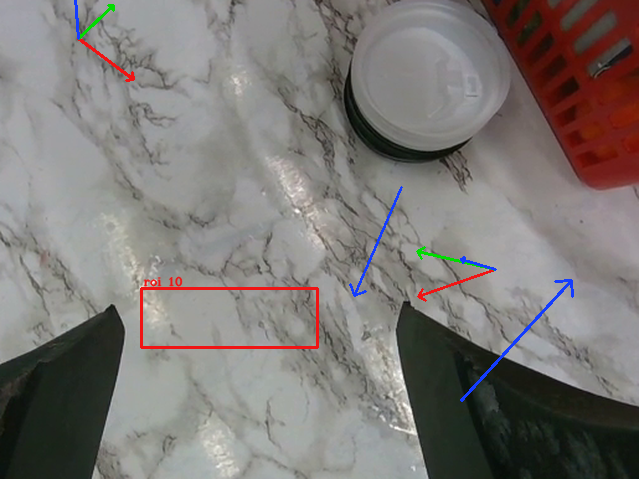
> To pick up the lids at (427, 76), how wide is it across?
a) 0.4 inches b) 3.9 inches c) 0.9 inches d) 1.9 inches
b
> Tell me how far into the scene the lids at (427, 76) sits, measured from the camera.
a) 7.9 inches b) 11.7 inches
b
